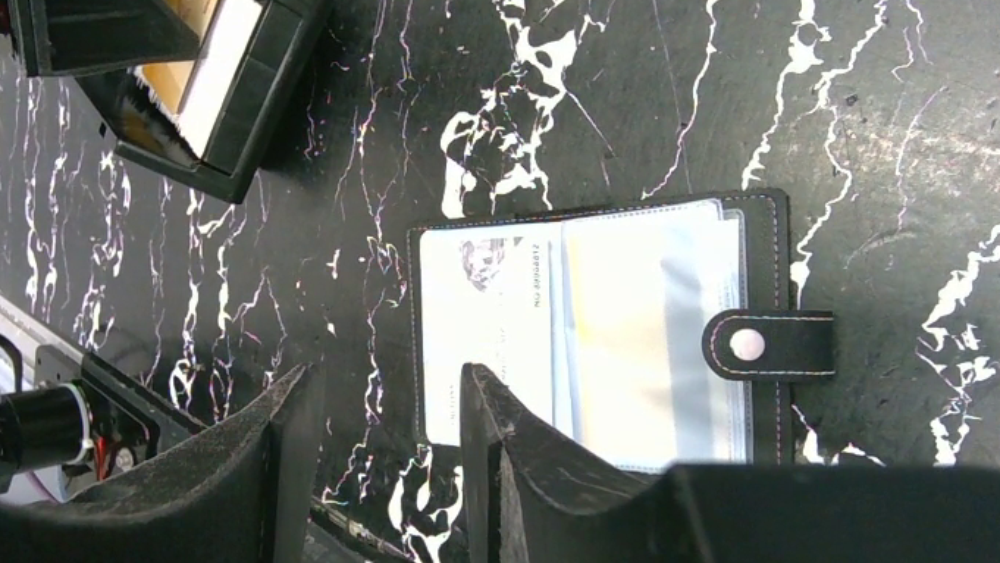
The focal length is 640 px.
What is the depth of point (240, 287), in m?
0.391
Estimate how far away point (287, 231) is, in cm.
36.1
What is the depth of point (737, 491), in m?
0.034
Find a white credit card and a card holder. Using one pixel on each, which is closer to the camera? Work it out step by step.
White credit card: at (486, 325), depth ~ 27.1 cm
Card holder: at (698, 399), depth ~ 22.0 cm
Compare the depths: 22.0 < 27.1
Closer to the camera: card holder
